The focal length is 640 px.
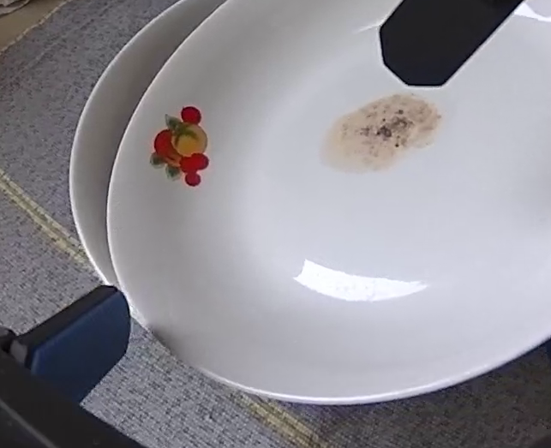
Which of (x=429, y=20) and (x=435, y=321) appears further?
(x=435, y=321)

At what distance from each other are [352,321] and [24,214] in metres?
0.15

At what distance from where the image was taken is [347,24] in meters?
0.22

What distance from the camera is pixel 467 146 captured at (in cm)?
18.3

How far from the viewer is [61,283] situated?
228 mm

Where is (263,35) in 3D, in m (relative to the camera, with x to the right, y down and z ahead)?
(-0.005, -0.066, 0.218)

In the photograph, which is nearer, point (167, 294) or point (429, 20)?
point (429, 20)

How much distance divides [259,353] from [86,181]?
8.6 cm

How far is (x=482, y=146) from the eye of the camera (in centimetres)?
18.0

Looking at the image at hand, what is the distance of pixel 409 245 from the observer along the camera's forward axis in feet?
0.57

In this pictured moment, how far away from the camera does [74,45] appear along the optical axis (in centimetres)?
30.5

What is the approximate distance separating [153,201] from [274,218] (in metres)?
0.04

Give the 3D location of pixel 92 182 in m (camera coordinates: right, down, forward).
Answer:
(-0.059, -0.012, 0.200)

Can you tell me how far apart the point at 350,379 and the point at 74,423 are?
0.237 feet

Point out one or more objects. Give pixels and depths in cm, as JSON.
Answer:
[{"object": "brown speckled stain", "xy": [385, 133], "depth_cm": 19.8}]

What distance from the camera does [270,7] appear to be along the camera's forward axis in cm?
21.8

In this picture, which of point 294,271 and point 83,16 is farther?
point 83,16

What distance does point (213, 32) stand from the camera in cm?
21.2
